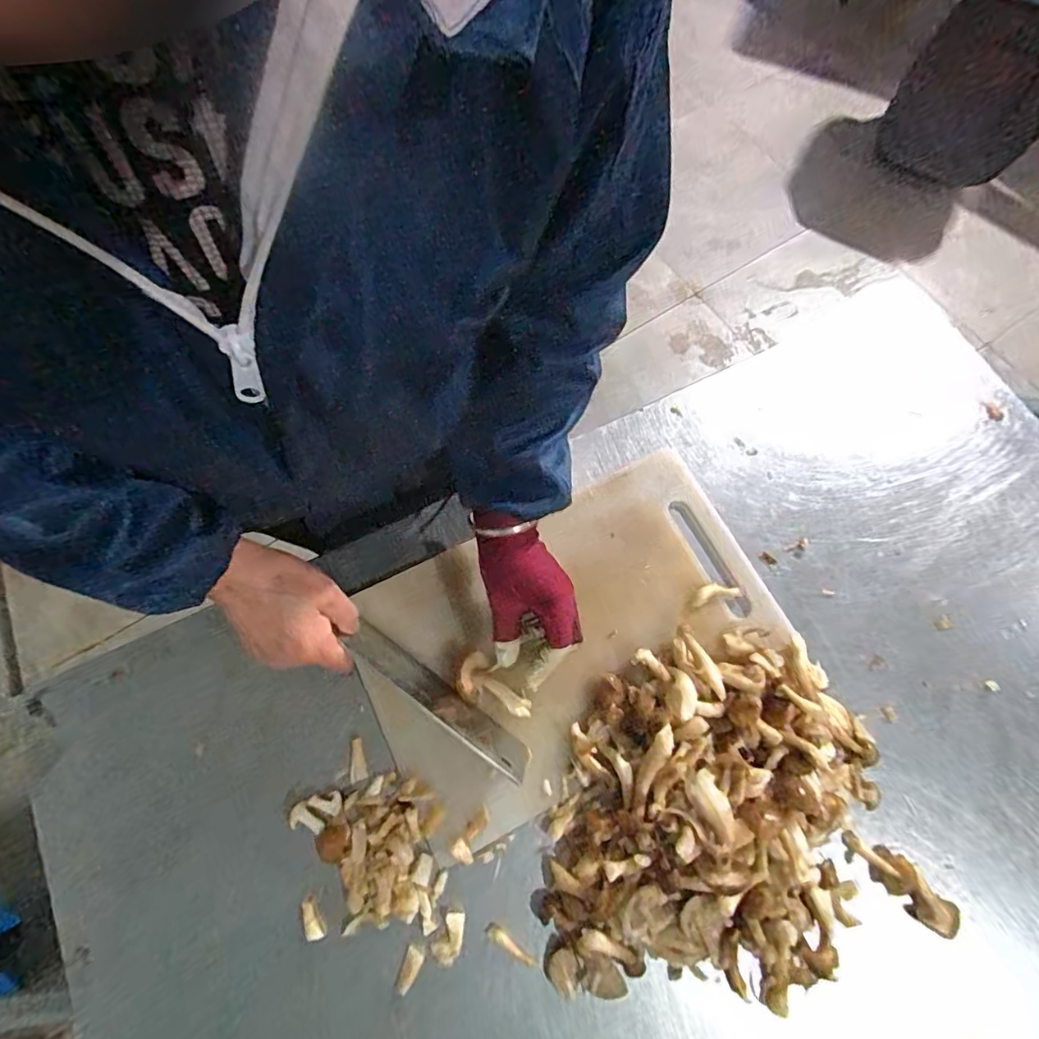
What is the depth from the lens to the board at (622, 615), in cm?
50.9
